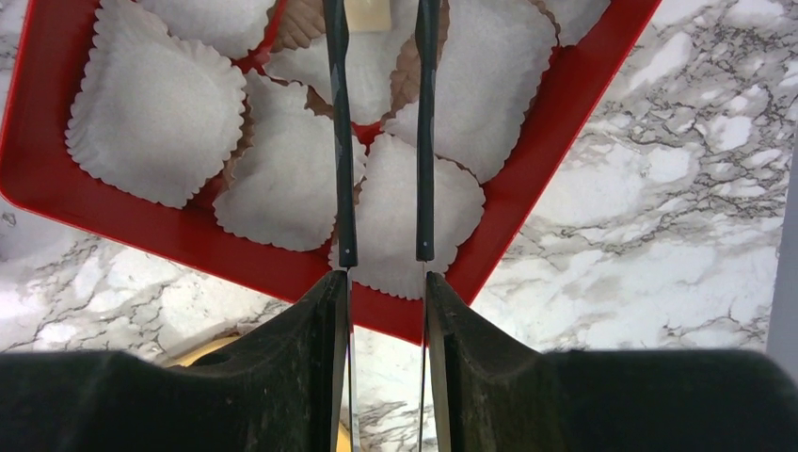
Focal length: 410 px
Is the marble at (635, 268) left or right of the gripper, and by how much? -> Maybe 16.8 centimeters to the right.
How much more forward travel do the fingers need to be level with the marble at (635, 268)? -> 7.8 centimeters along the approach axis.
